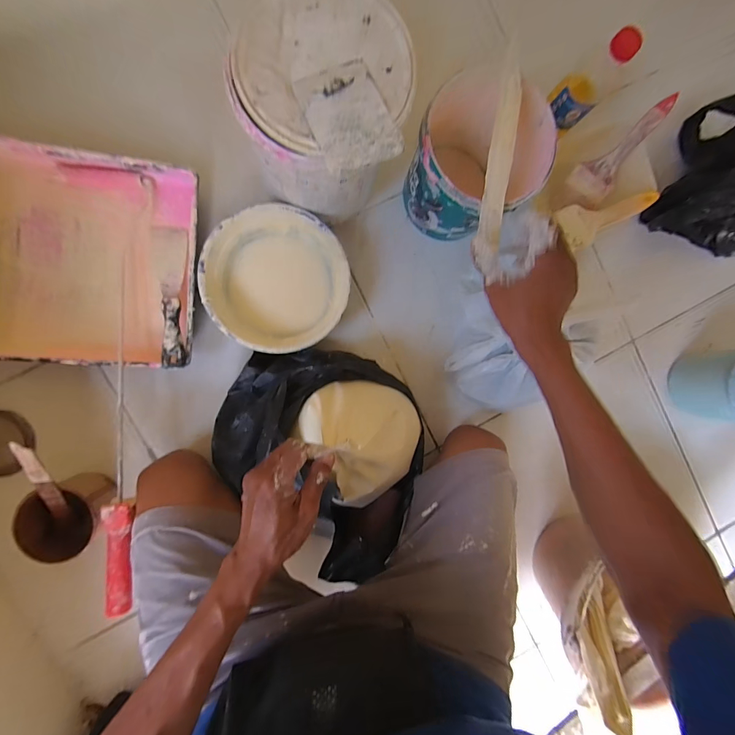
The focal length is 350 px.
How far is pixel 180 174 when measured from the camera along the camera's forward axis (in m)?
0.477

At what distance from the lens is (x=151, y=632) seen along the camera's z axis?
375 millimetres

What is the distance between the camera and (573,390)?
31.2cm

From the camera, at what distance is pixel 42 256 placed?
0.489 meters

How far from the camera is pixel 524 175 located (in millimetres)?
448

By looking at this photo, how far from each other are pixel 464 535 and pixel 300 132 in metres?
0.485

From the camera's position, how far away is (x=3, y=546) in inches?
20.70

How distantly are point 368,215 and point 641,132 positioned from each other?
15.97 inches

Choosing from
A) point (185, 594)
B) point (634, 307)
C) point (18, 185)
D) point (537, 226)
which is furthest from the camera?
point (634, 307)

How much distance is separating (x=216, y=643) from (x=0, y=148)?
0.630 meters

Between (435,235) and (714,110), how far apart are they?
0.519m

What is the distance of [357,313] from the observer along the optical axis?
568 mm

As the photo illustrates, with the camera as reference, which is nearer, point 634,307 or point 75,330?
point 75,330

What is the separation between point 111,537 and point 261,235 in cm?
45.4

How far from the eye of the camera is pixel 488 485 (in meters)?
0.465

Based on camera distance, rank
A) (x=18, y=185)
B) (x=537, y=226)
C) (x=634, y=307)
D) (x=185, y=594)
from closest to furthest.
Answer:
(x=537, y=226) → (x=185, y=594) → (x=18, y=185) → (x=634, y=307)

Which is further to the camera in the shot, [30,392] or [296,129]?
[30,392]

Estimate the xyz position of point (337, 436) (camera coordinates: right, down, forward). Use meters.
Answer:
(-0.033, 0.075, 0.378)

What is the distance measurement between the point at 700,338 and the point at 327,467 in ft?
2.453

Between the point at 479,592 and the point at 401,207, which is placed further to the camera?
the point at 401,207

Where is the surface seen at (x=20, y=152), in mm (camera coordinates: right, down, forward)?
(-450, -279, 450)

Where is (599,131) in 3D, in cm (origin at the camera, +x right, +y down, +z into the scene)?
(35.0, -35.5, 52.3)

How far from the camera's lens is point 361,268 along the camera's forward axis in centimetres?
56.0
